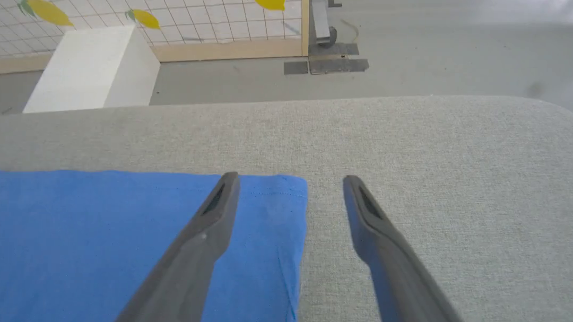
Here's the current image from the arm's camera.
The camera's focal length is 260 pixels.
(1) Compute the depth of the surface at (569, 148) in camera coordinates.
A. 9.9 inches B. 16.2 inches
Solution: A.
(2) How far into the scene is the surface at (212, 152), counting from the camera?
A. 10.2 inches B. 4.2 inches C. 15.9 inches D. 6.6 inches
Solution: A.
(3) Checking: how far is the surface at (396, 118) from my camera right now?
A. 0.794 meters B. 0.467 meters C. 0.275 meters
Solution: C.
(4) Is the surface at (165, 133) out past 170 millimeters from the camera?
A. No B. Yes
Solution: B.
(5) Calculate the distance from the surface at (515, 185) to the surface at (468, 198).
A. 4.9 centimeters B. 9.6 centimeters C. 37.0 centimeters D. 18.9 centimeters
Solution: A.
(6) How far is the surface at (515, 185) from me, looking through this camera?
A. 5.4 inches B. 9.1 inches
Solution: B.
